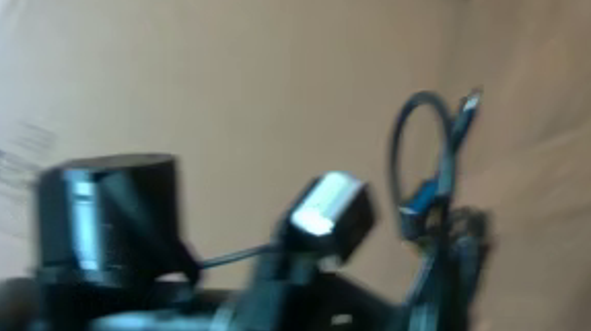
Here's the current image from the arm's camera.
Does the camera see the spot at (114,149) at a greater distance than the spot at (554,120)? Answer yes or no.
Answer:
Yes
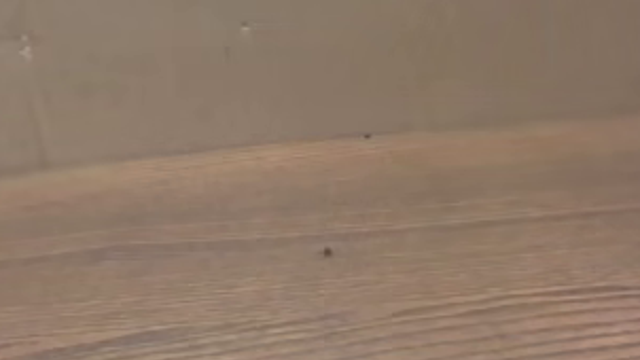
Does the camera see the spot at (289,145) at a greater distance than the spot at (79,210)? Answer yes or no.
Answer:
Yes
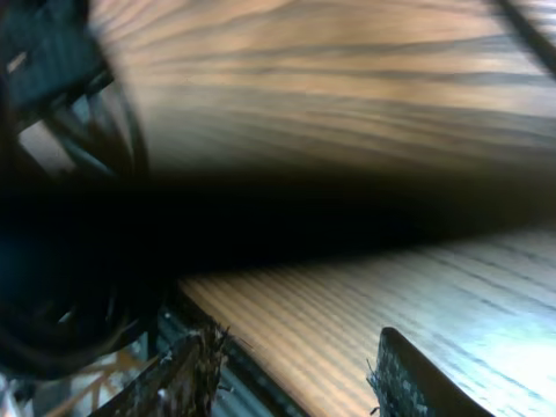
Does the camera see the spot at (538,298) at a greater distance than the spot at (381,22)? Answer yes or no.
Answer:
No
